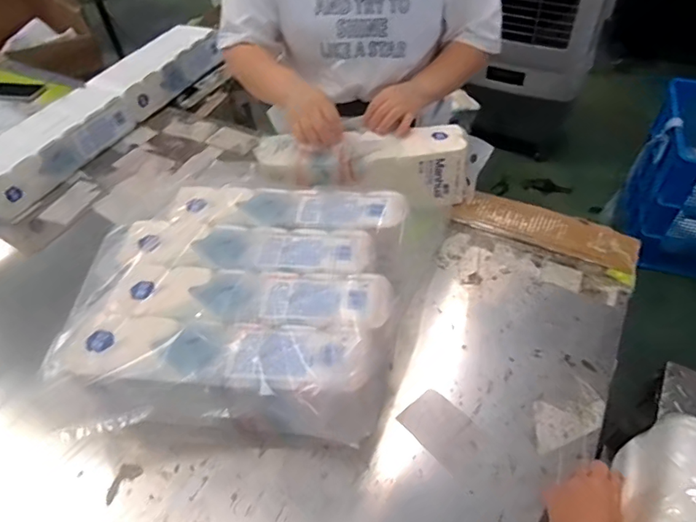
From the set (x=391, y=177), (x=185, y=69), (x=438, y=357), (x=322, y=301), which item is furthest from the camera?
(x=185, y=69)

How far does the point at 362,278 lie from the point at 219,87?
0.947 m

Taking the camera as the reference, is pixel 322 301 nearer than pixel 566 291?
Yes

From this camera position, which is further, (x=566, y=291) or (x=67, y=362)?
(x=566, y=291)

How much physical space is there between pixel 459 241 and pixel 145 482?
0.628 meters

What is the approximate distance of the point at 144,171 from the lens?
1080 millimetres

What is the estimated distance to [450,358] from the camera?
71.8 centimetres

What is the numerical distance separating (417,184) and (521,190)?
1.436 meters

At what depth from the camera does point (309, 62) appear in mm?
967

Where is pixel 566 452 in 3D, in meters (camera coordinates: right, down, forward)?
(0.280, 0.245, 0.599)

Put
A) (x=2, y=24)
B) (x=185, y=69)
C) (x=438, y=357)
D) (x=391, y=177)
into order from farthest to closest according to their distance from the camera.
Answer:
(x=2, y=24) → (x=185, y=69) → (x=391, y=177) → (x=438, y=357)

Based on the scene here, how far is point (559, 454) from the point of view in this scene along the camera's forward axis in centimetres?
59.7

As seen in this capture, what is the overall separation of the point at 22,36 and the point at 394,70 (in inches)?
59.18

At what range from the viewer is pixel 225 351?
0.594m

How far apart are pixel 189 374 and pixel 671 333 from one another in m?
1.480

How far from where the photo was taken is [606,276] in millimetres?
797

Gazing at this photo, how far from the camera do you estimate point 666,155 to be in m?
1.598

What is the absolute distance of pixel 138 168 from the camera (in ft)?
3.568

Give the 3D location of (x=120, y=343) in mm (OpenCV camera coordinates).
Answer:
(-292, 107, 627)

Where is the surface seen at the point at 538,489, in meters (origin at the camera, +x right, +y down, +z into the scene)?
(0.234, 0.280, 0.575)

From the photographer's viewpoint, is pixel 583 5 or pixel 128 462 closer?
pixel 128 462

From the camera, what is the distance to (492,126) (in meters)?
2.449

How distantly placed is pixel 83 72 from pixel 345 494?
167.4 cm
